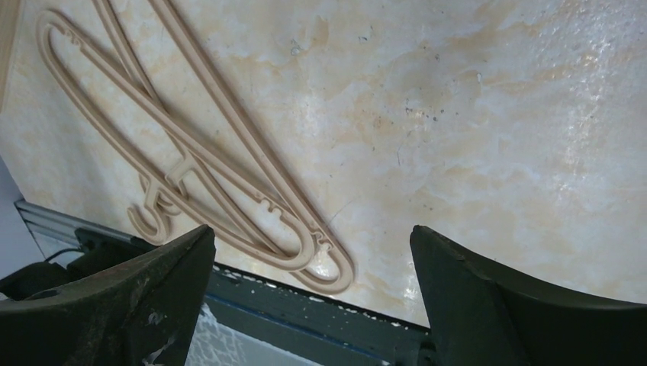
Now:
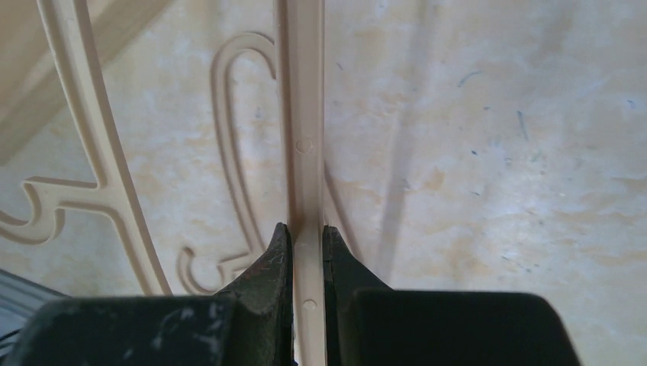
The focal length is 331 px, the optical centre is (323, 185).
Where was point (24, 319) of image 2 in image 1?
[67, 244]
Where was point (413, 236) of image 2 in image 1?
[317, 104]
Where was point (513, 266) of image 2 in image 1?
[418, 117]
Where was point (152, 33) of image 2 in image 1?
out of view
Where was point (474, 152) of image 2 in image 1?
out of view
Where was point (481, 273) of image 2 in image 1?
[388, 132]
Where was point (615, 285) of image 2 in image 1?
[529, 118]
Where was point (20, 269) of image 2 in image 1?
[49, 203]
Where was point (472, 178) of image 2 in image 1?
[356, 20]
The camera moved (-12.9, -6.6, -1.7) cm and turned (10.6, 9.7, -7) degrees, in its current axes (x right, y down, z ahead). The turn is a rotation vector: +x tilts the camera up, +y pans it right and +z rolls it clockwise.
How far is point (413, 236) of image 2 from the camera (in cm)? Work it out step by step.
Same point in image 1: (317, 104)
Lens distortion: small
Corrected for the turn = (317, 104) rotated by (-10.6, -9.7, 7) degrees = (267, 163)
Parallax in x = 267 - 413 = -146 px
Pixels from centre = 267 - 323 = -56 px
Depth = (focal length × move right - pixels from centre × move ahead) / parallax = (331 × (-12.9) - (-56) × (-1.7)) / (-146) = (-4269.9 - 95.2) / (-146) = -4365.1 / (-146) = 29.9 cm
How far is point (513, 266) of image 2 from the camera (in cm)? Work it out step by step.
Same point in image 1: (418, 117)
Lens distortion: small
Corrected for the turn = (418, 117) rotated by (-10.6, -9.7, 7) degrees = (362, 188)
Parallax in x = 362 - 513 = -151 px
Pixels from centre = 362 - 323 = 39 px
Depth = (focal length × move right - pixels from centre × move ahead) / parallax = (331 × (-12.9) - 39 × (-1.7)) / (-151) = (-4269.9 - (-66.3)) / (-151) = -4203.6 / (-151) = 27.8 cm
